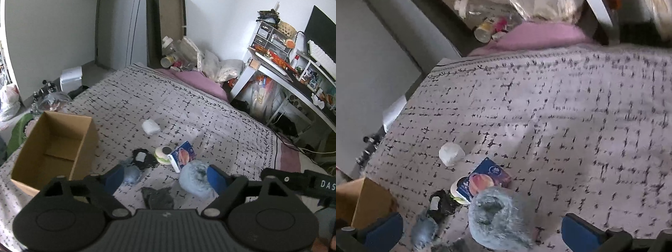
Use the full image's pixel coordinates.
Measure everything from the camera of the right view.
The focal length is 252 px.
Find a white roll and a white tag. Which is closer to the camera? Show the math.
White roll: pixel (451, 154), depth ≈ 46.6 cm
White tag: pixel (435, 202), depth ≈ 42.2 cm
Compare the depths: 42.2 < 46.6
Closer: white tag
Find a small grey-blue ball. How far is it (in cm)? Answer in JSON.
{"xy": [425, 230], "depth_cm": 40.3}
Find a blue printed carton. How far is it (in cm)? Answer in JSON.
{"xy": [487, 179], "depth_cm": 37.3}
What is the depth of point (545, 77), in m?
0.489
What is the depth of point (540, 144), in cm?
40.0
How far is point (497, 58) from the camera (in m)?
0.606
